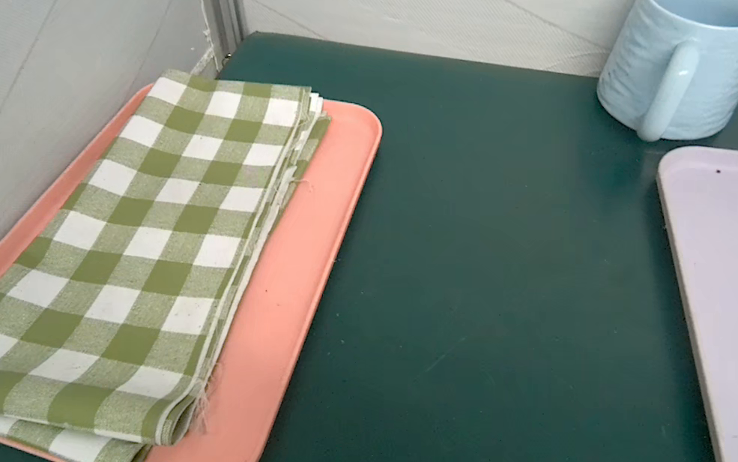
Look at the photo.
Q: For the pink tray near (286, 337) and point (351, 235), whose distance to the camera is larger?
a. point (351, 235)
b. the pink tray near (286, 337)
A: a
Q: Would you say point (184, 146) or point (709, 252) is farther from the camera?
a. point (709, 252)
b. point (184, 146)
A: b
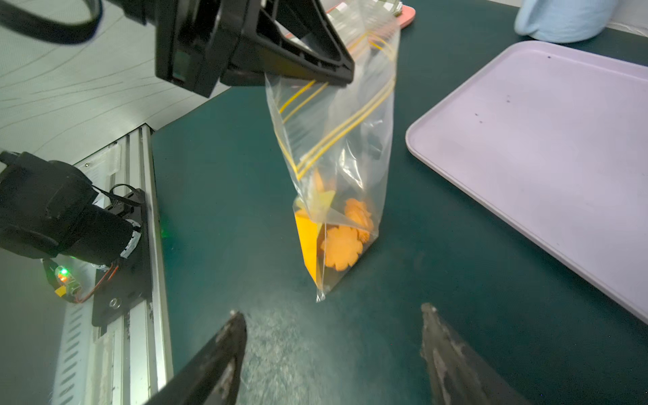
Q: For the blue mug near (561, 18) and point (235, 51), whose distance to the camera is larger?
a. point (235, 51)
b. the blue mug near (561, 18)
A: b
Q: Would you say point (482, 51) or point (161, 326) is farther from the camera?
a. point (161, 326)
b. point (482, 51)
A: b
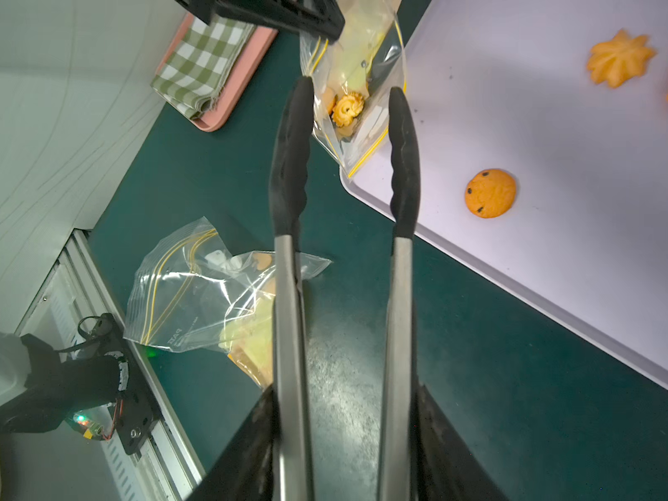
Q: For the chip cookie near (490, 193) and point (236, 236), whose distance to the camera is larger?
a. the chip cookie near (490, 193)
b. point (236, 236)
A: b
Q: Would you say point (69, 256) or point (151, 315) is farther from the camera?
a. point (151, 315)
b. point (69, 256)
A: b
